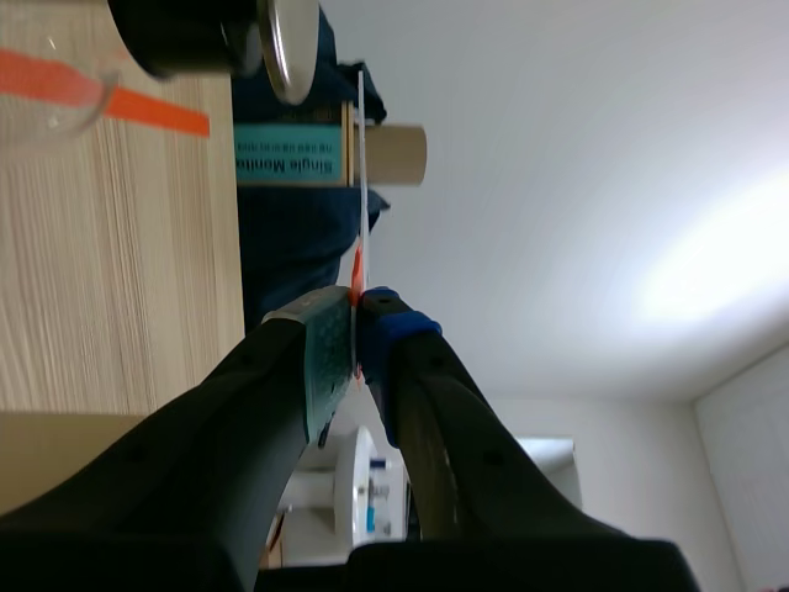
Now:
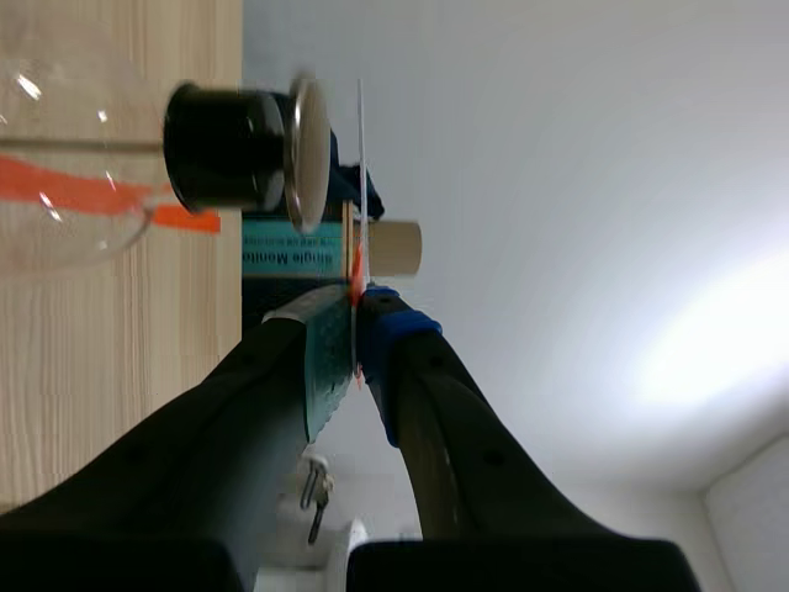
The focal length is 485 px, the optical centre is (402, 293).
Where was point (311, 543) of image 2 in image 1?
[321, 446]
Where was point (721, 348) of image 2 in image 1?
[730, 264]
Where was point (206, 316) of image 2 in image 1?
[200, 225]
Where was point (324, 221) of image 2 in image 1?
[322, 124]
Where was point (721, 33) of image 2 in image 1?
out of view
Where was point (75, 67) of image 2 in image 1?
out of view
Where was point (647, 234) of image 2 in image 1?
[665, 143]
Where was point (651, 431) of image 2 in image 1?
[651, 345]
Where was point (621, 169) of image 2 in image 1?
[643, 69]
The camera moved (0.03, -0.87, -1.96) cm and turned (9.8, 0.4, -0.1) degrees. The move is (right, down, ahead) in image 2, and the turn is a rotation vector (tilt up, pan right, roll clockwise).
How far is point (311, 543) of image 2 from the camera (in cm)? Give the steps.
In image 1: (321, 446)
Lens distortion: small
Without the rotation = (321, 446) rotated by (-9.8, -0.4, 0.1) degrees = (311, 544)
Disparity in y = 544 - 543 = 1 px, too small to triangulate
Estimated depth ~ 238.5 cm
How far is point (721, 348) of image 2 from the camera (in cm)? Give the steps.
In image 1: (730, 264)
Lens distortion: small
Without the rotation = (730, 264) rotated by (-9.8, -0.4, 0.1) degrees = (727, 348)
Disparity in x = 727 - 721 = 6 px, too small to triangulate
Estimated depth ~ 148.3 cm
